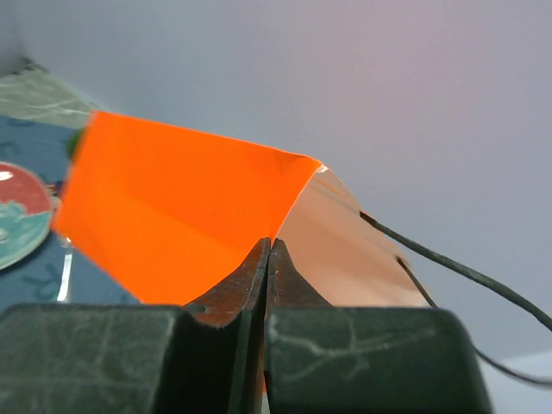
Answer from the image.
**Has pixel (359, 181) got more than 0.4 meters of space between it and the camera?**
yes

**how far away is pixel (59, 285) from the camera in this shot
In m, please. Number only.**
0.548

**Between pixel (59, 186) and pixel (204, 39), what's closest to the camera?**
pixel (204, 39)

**Check whether the distance from the camera to pixel (198, 383) exceeds 0.02 meters.**
yes

